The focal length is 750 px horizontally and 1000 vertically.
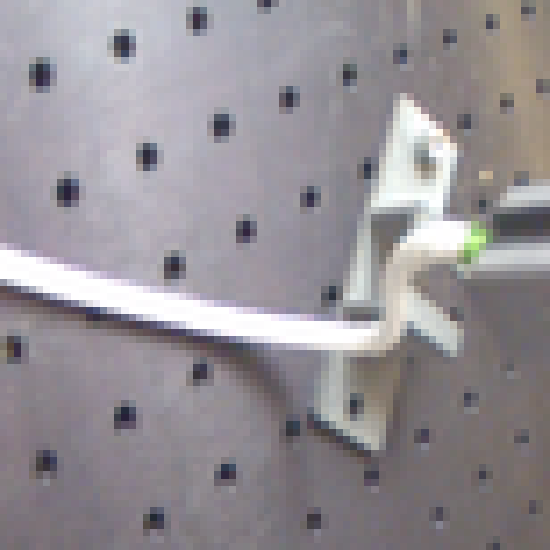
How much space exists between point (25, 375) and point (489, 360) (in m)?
0.175

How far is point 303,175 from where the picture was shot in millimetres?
239

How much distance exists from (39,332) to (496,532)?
0.620 feet

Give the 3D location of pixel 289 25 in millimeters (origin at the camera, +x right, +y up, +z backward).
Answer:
(4, 60, -236)

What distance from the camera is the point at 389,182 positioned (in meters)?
0.254

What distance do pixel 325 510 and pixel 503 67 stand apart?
15.0cm

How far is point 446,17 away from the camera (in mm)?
271

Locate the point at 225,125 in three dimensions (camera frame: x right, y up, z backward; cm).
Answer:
(-1.5, 3.5, -23.0)

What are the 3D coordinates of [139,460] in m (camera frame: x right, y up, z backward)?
(-0.039, -0.040, -0.210)

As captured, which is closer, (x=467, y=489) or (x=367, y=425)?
(x=367, y=425)

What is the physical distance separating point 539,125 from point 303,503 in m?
0.157

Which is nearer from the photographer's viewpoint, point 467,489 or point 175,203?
point 175,203

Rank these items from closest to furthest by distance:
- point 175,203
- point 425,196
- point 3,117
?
point 3,117, point 175,203, point 425,196

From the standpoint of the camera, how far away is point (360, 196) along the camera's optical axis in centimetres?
25.1

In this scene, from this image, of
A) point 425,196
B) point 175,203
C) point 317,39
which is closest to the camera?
point 175,203

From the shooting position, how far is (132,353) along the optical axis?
0.209 m

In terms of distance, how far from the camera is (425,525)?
266mm

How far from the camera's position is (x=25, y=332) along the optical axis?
19.3cm

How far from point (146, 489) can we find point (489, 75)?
17.6cm

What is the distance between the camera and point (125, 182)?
0.208 m

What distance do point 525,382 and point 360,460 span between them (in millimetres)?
87

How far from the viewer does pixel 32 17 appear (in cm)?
19.3

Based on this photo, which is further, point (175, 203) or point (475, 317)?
point (475, 317)
